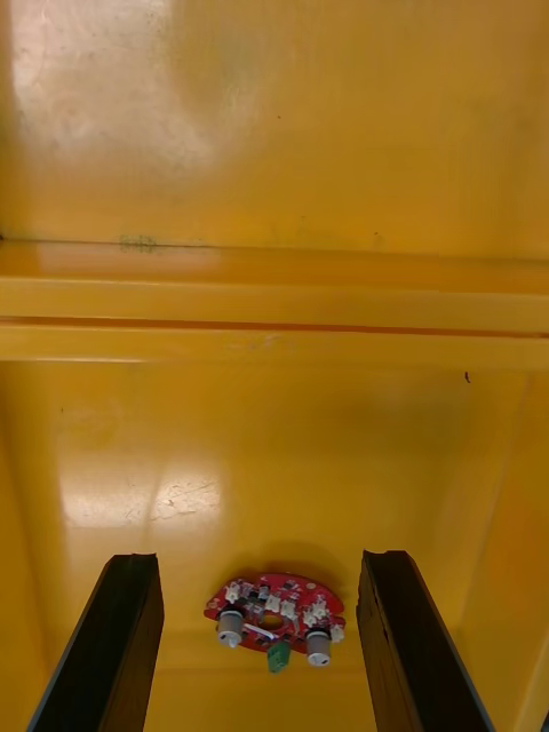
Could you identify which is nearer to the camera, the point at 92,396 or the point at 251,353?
the point at 251,353

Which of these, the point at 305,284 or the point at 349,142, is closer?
the point at 305,284

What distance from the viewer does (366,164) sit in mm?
215

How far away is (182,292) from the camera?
0.17m

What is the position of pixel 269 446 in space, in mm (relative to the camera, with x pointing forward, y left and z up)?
(267, -3, -54)

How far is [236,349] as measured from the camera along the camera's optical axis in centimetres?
17.7

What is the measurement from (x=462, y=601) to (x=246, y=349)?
27.4 centimetres

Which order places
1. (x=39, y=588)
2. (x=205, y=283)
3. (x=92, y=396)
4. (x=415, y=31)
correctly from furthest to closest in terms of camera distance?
(x=39, y=588), (x=92, y=396), (x=415, y=31), (x=205, y=283)

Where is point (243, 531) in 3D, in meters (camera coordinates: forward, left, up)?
(0.288, 0.013, -0.113)

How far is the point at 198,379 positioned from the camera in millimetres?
250

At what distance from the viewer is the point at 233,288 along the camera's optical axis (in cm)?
16.9

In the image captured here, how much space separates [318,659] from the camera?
11.89 inches

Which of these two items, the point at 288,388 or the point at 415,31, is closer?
the point at 415,31

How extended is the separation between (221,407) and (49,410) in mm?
97

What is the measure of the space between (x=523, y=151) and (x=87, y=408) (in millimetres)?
262

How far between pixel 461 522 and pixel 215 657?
20.5cm

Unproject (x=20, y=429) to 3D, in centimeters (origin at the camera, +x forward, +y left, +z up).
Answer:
(25.7, 14.0, -4.3)

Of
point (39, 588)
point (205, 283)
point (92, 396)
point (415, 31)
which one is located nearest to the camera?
point (205, 283)

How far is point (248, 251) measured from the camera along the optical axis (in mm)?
227

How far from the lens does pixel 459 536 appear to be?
0.30 meters

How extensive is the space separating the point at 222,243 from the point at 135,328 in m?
0.08

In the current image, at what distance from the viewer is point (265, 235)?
0.23 metres

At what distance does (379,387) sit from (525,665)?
187 mm
